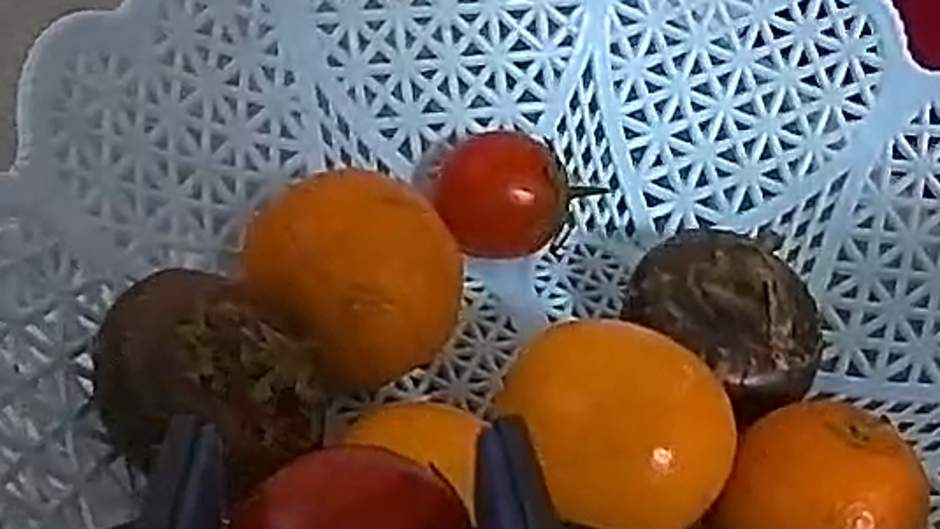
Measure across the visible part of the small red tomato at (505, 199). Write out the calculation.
Real span ~ 2.8 cm
Edges: (464, 138), (540, 250)
Apparent span = sqrt((540 - 464)**2 + (250 - 138)**2) = 135 px
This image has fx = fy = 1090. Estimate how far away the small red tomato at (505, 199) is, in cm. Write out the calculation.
Depth = focal length * real span / apparent span = 1090 * 2.8 / 135 = 22.6 cm
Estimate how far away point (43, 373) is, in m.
0.15
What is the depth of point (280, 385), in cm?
16.1
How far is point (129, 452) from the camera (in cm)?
15.4
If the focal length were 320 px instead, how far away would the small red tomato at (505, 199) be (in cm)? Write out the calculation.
Depth = focal length * real span / apparent span = 320 * 2.8 / 135 = 6.6 cm
